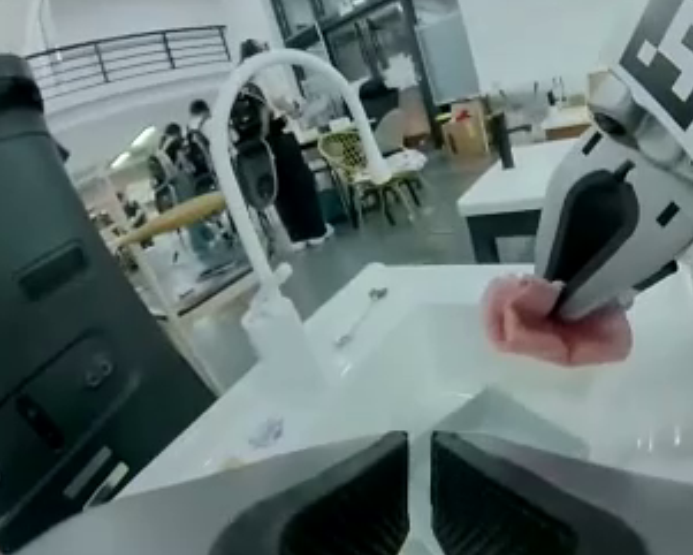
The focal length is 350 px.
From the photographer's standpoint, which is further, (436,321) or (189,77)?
(189,77)

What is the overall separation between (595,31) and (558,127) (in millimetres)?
3091

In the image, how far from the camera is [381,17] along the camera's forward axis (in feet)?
15.171

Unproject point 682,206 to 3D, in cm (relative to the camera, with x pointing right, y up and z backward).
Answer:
(14.4, 3.1, -10.5)

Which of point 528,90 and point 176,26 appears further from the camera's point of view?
point 176,26

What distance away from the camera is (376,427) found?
1.446 feet

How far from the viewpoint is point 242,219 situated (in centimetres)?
33.8

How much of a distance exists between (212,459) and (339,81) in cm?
45.1

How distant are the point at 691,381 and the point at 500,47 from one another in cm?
500.9

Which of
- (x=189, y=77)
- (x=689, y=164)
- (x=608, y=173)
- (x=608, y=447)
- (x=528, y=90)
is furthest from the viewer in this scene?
(x=189, y=77)

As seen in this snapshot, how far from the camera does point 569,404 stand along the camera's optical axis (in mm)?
354

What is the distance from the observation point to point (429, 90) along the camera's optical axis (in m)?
4.772

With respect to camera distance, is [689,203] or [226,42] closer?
[689,203]

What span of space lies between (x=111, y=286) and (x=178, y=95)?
6.973 m

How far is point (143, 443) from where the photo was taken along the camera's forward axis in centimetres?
55.5

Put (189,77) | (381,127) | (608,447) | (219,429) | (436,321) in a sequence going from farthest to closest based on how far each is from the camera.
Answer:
(189,77), (381,127), (436,321), (219,429), (608,447)

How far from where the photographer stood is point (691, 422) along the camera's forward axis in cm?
24.6

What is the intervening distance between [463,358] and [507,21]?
4.980 m

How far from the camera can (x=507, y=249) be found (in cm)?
86.2

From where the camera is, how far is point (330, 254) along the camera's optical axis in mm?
2551

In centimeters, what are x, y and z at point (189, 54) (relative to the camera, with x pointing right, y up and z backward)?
(-322.7, 427.8, -597.1)

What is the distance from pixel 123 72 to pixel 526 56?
6510 millimetres

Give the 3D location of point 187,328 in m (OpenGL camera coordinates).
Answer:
(-0.509, -0.162, -1.093)
